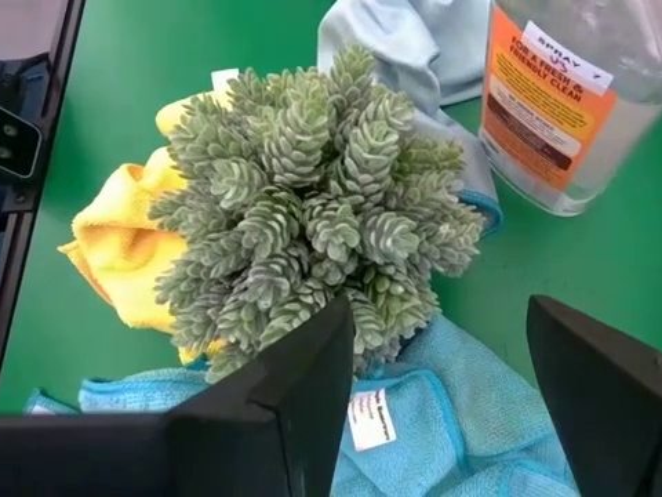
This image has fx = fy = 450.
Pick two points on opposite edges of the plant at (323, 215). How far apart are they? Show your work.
Actual size ~ 11.4 cm
Opposite edges: (187, 245), (460, 186)
Apparent size = sqrt((460 - 187)**2 + (245 - 186)**2) = 279 px
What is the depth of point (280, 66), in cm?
35.2
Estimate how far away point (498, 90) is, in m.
0.22
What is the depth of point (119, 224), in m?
0.25
